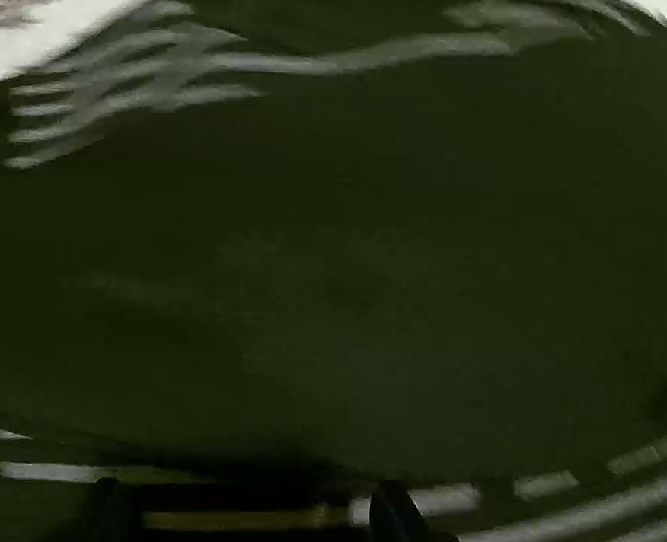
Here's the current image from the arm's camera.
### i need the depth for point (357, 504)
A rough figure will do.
~124 mm

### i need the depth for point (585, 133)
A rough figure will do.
~189 mm

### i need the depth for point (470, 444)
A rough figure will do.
~134 mm

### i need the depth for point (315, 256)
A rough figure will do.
~158 mm

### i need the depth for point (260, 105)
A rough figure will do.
~191 mm

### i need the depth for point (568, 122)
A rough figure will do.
~192 mm

